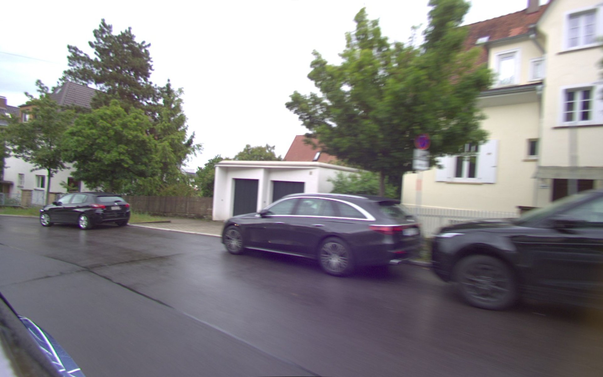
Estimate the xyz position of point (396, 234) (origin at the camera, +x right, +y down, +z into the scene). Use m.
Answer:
(1.70, 0.79, 5.37)

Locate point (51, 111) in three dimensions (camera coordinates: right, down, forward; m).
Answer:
(-14.15, -4.26, 18.04)

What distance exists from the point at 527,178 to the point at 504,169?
779mm

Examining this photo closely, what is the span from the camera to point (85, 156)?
52.8ft

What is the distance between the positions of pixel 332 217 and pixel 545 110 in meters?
9.91

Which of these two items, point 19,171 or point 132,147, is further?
point 19,171

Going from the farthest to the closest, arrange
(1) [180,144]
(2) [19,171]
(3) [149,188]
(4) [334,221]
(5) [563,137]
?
(2) [19,171] → (1) [180,144] → (3) [149,188] → (5) [563,137] → (4) [334,221]

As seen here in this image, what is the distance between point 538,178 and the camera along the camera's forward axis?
993cm

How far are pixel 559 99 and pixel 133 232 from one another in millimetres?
15794

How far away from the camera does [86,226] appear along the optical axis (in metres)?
12.2

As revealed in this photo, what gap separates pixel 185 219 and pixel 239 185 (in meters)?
4.02

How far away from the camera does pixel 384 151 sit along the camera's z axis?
8.63 m

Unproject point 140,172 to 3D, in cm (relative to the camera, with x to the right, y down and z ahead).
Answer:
(-799, -74, 1606)

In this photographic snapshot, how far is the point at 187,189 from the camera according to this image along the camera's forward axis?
938 inches

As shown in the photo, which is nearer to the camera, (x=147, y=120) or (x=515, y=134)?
(x=515, y=134)

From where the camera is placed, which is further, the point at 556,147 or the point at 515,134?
the point at 515,134

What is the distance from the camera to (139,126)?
55.6 ft

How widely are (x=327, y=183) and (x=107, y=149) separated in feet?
35.1

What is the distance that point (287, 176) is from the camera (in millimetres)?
14935

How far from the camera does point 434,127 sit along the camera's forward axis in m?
7.12

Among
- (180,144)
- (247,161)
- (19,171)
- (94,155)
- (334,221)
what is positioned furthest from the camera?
(19,171)

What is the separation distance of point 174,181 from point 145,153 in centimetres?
596

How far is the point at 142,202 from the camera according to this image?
20.4 m
